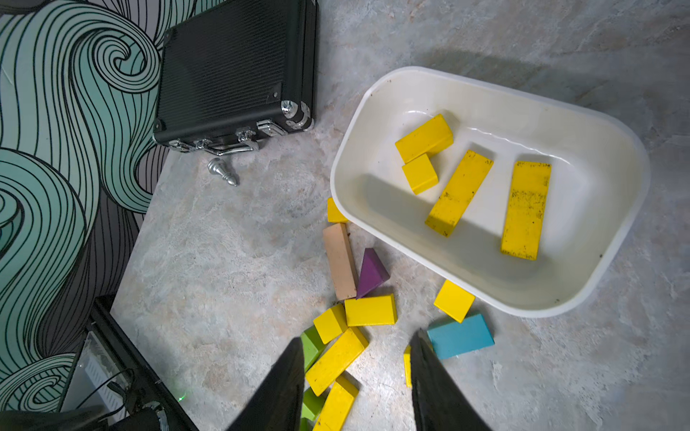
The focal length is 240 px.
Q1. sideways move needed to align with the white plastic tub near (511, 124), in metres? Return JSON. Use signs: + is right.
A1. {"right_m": 0.160}

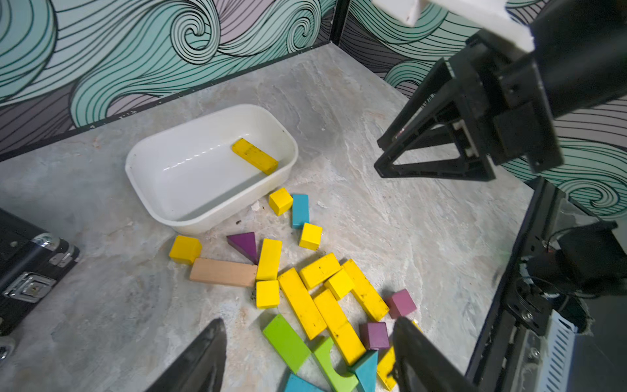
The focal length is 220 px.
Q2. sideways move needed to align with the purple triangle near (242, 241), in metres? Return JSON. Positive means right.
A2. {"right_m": -0.099}

